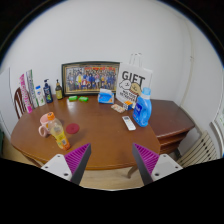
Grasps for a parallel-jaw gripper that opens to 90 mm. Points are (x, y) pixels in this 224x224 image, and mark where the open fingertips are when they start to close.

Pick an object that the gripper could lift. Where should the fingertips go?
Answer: [[43, 124], [60, 119]]

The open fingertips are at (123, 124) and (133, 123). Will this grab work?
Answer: Yes

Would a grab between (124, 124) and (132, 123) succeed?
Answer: Yes

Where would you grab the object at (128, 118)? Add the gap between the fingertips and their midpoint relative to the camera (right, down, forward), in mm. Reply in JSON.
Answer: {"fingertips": [[124, 126], [135, 126]], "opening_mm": 77, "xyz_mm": [113, 98, 555]}

